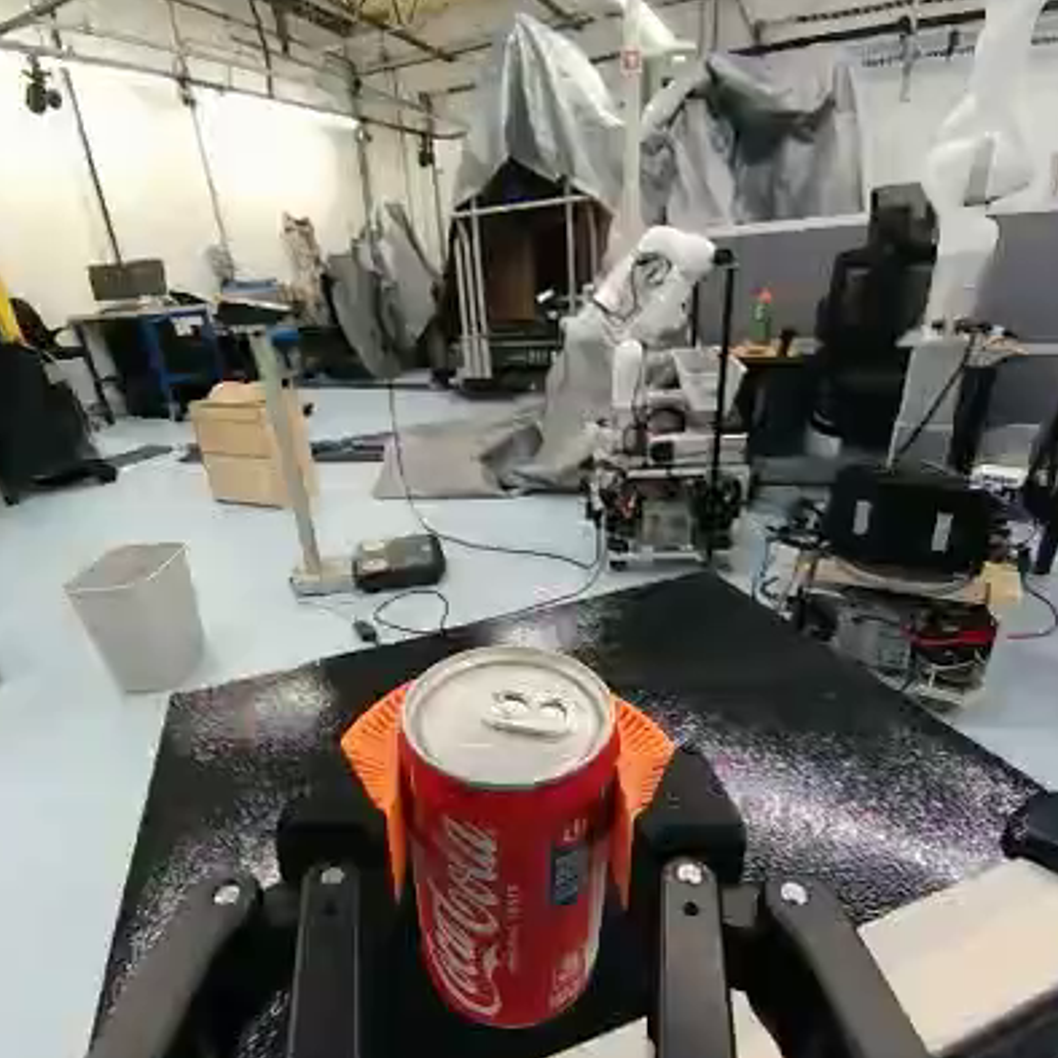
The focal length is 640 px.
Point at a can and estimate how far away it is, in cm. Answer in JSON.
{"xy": [506, 745], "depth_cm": 15.8}
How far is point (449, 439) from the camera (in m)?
3.974
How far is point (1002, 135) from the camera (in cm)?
135.4
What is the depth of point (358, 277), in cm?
727.4
